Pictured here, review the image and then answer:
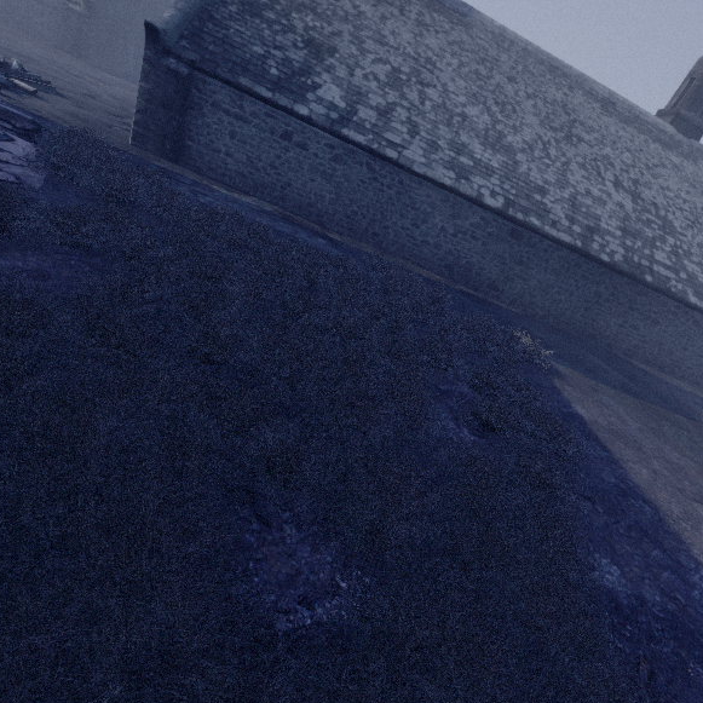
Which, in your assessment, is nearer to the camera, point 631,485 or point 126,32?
point 631,485

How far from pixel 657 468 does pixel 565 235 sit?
28.7ft

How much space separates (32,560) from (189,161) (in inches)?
516

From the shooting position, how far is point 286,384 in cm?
483

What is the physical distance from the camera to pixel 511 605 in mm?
3155

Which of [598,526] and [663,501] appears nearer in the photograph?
[598,526]

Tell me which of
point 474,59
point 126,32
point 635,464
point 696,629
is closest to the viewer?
point 696,629

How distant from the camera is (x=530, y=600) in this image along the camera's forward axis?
3.31m

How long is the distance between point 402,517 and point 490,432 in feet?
10.1

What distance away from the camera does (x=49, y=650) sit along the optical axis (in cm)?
188

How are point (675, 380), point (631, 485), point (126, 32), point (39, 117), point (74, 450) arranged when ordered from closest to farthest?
1. point (74, 450)
2. point (631, 485)
3. point (39, 117)
4. point (675, 380)
5. point (126, 32)

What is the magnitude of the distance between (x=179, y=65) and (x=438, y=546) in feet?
44.9

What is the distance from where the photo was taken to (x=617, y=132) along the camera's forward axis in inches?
637

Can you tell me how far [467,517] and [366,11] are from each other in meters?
16.7

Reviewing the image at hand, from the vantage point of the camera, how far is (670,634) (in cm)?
419

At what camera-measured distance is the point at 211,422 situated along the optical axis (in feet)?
11.4

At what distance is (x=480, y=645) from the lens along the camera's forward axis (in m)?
2.97

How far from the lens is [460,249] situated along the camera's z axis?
13.7 m

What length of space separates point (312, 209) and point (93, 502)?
12.1 metres

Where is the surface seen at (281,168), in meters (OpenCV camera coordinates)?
(-2.29, -5.97, 12.46)

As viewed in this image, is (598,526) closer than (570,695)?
No

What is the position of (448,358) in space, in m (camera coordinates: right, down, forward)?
(1.87, 0.13, 7.47)

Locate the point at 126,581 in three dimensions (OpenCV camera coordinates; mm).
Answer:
(-1297, 1320, 2295)
